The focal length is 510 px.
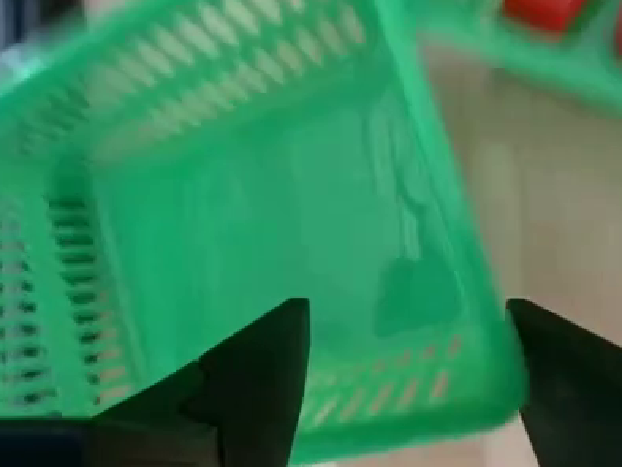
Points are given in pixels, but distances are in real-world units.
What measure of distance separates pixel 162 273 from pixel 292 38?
99 millimetres

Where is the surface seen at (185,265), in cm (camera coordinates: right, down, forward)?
(-4.5, 1.2, 19.3)

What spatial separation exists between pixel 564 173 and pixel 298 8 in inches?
3.42

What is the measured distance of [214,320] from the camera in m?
0.188

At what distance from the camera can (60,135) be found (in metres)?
0.184

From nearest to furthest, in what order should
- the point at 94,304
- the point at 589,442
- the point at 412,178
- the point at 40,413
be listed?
the point at 589,442 < the point at 412,178 < the point at 40,413 < the point at 94,304

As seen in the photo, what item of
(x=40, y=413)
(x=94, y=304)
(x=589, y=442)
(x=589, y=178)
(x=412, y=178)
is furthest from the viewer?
(x=94, y=304)

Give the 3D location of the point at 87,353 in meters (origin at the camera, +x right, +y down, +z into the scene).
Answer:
(-0.082, 0.045, 0.197)

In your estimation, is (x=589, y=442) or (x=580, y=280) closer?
(x=589, y=442)

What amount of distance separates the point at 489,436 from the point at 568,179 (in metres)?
0.079

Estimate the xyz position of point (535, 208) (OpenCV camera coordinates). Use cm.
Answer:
(6.5, -0.7, 14.2)

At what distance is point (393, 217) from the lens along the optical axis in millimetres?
159

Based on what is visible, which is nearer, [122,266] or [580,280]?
[580,280]

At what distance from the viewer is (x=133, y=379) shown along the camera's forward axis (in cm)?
20.3

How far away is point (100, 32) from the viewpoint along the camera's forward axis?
14.2 centimetres

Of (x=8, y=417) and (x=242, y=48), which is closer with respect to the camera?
(x=242, y=48)

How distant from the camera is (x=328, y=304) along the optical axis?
0.169m

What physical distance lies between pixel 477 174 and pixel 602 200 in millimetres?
35

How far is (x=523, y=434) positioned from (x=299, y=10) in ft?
0.445

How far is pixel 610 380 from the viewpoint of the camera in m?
0.066

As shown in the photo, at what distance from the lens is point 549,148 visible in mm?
141

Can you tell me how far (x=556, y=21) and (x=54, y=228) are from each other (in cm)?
18.3

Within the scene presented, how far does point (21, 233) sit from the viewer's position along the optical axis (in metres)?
0.190
